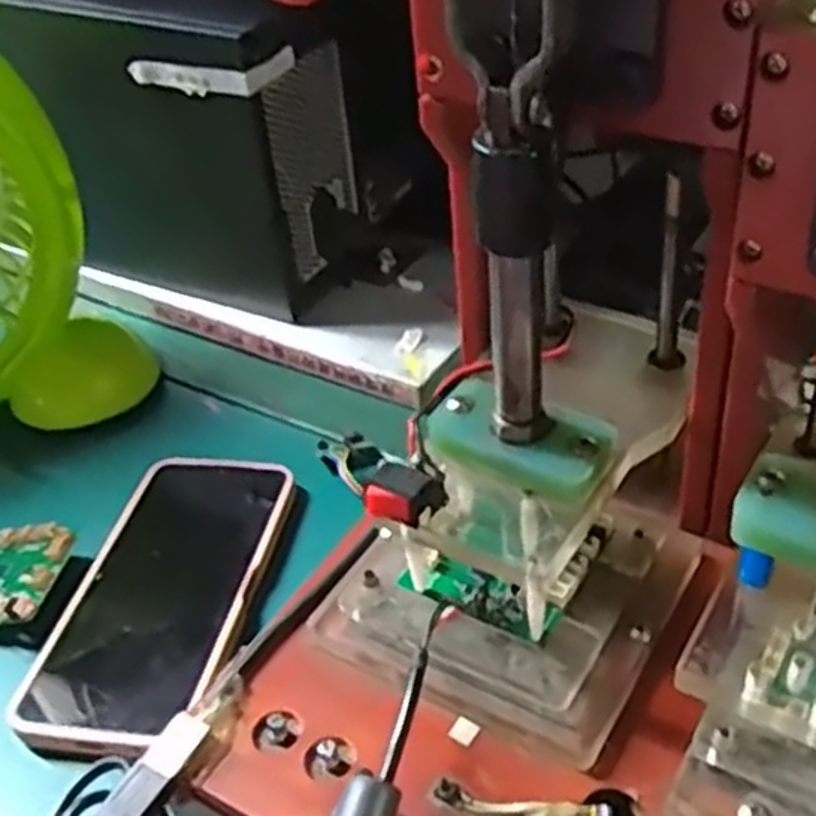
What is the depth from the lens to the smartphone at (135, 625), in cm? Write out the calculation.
Opposite edges: (248, 461), (75, 755)
Actual size across the line of sight ≈ 16.4 cm
Size in the image = √((248 - 75)² + (755 - 461)²) = 341 px
Focal length ≈ 1000 px
Distance = focal length × actual size / size in the image = 1000 × 16.4 / 341 = 48.1 cm
